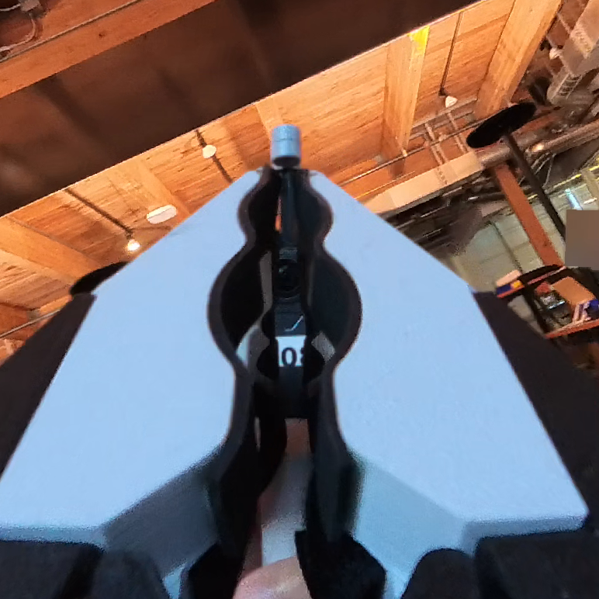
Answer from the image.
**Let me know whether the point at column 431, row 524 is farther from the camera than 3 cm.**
yep

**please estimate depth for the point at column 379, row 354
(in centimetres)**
~8.6 cm

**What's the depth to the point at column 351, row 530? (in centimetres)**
~8.0 cm

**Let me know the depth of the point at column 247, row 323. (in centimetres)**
~11.2 cm

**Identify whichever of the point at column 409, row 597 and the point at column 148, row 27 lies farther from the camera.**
the point at column 148, row 27

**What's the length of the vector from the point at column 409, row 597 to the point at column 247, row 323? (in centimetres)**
~5.9 cm

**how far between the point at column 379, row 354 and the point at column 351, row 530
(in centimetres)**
~2.2 cm

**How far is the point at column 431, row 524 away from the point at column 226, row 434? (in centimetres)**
~2.5 cm

